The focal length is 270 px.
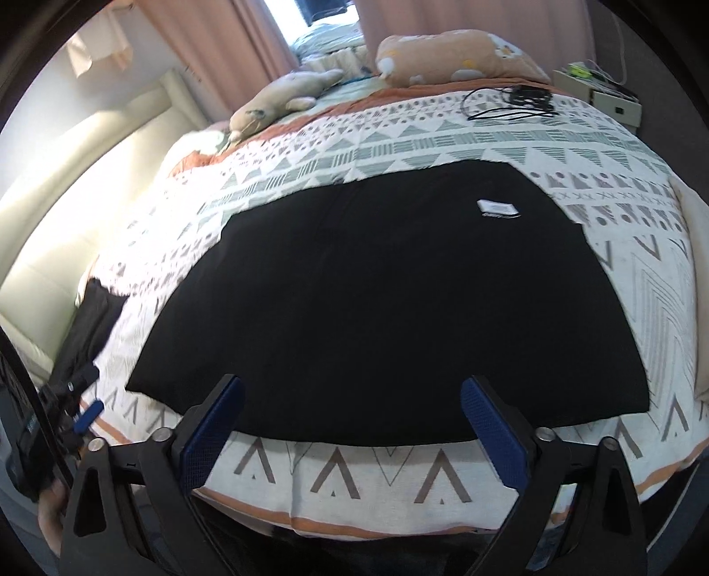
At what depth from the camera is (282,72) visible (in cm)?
115.2

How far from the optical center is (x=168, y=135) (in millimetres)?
1076

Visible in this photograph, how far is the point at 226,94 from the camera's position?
1248 mm

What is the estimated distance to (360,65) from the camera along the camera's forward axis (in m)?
1.19

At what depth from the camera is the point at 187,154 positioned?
3.807ft

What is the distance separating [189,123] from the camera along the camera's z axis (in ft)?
3.98

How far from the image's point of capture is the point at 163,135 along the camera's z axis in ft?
3.45

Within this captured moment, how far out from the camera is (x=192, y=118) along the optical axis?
1239 mm

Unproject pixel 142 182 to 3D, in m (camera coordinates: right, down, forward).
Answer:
(-0.964, -0.554, 0.924)

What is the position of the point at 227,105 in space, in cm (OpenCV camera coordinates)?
(-80.6, -124.7, 131.5)

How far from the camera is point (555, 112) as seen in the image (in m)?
0.51

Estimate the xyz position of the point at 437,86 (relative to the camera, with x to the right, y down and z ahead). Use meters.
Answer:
(0.299, -0.814, 0.798)
